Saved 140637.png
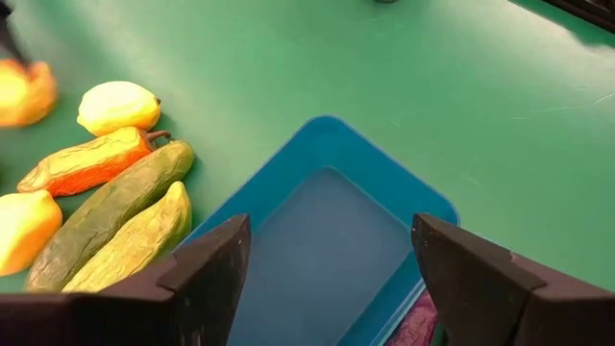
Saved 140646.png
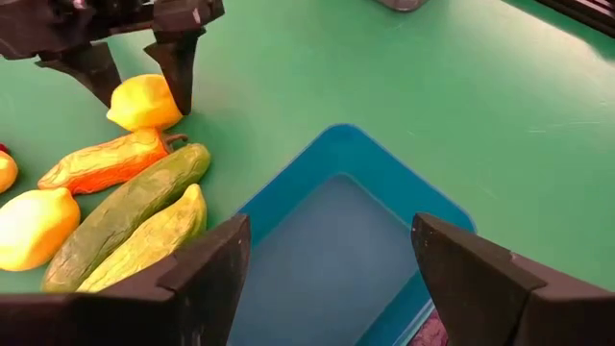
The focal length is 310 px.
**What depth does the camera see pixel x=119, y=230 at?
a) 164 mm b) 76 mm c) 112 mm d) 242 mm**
d)

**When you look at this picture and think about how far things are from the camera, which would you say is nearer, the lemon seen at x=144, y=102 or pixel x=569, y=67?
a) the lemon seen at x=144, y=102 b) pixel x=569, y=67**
a)

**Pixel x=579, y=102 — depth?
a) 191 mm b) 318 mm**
b)

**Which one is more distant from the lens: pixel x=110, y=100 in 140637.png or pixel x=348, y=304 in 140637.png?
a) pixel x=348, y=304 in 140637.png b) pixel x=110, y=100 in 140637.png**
b)

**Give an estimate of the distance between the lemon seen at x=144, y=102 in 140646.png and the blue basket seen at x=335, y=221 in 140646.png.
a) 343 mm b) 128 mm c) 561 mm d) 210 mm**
d)

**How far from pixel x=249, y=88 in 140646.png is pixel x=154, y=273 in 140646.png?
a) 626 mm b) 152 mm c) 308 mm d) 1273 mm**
c)

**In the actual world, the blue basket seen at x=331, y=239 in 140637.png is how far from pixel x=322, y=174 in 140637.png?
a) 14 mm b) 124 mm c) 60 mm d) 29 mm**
c)

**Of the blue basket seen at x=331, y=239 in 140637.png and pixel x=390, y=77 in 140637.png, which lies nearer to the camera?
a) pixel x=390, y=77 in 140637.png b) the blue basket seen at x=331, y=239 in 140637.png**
b)

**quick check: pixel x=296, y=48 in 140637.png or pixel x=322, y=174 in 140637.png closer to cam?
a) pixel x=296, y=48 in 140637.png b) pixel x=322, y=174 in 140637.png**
b)

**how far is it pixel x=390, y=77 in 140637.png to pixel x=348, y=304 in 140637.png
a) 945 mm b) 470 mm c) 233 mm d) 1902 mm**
c)

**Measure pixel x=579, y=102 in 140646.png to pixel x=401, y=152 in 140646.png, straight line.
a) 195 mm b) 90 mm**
a)

